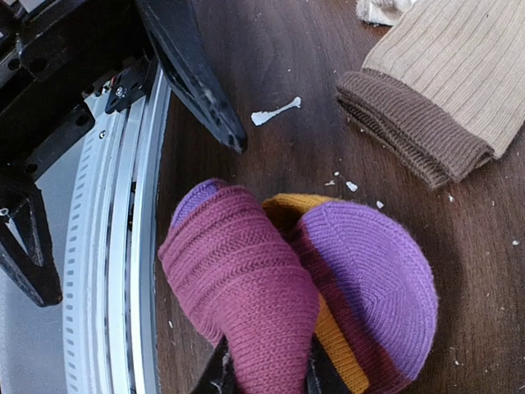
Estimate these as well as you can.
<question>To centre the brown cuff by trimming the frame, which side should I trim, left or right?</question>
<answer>Left.</answer>
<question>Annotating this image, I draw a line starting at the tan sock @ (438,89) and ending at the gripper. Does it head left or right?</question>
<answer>Left.</answer>
